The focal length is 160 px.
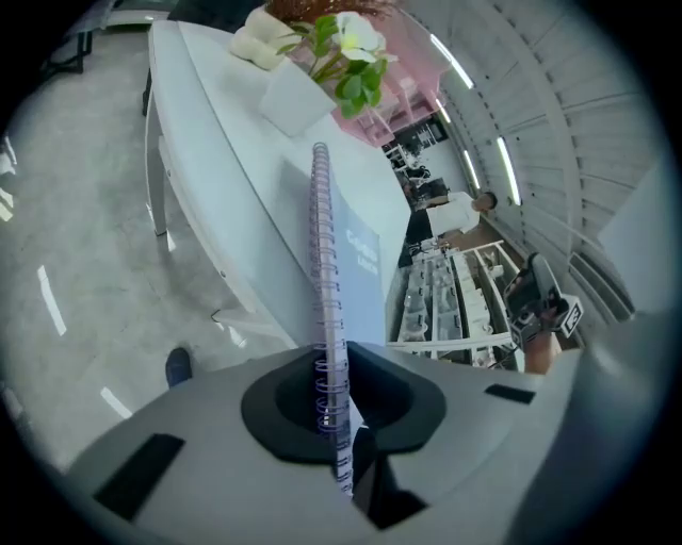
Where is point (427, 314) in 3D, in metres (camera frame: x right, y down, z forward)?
(1.160, 0.599, 1.901)

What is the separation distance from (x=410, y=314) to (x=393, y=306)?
30.5cm

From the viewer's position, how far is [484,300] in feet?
5.04

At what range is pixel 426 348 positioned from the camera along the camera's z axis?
1.52 metres

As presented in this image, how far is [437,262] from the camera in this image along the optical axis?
2.53m

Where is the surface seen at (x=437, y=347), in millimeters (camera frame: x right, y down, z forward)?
(1053, 845, 1462)

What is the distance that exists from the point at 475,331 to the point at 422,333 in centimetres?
59.0

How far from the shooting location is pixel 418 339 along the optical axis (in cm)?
167.8

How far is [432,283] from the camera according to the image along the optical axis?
229.3cm

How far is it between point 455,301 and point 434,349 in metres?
0.74

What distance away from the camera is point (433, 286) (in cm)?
221.3

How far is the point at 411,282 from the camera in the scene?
2432 mm

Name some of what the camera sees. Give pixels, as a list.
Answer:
- wire spiral [326, 246]

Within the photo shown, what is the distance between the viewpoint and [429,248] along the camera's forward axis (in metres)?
3.50
